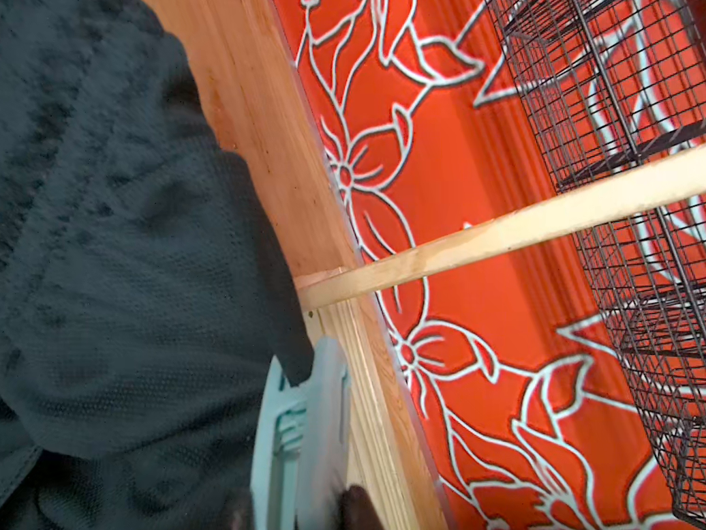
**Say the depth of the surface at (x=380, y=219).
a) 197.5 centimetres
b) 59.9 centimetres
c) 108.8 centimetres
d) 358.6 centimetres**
b)

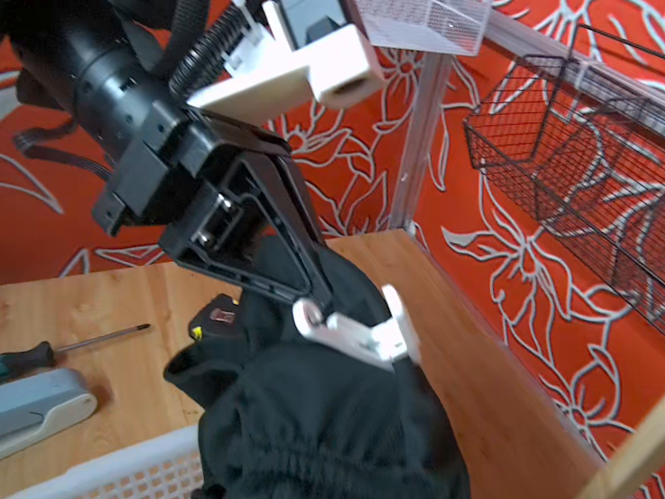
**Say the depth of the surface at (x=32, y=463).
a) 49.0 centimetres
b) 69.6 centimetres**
a)

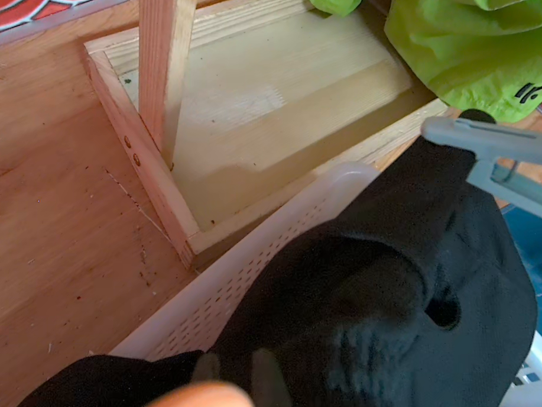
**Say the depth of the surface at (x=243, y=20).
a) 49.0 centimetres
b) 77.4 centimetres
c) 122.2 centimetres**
a)

